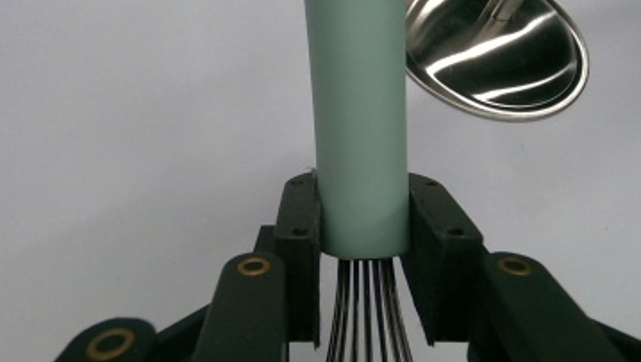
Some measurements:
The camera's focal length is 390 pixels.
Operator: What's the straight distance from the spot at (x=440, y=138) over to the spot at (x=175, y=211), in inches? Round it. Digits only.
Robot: 6
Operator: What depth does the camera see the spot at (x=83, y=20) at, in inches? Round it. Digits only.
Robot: 9
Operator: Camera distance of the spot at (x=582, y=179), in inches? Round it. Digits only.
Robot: 9
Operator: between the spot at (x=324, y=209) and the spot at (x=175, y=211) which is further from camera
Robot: spot at (x=175, y=211)
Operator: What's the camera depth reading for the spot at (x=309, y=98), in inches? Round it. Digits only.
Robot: 9
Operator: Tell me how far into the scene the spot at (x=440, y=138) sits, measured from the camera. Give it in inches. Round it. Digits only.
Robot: 9
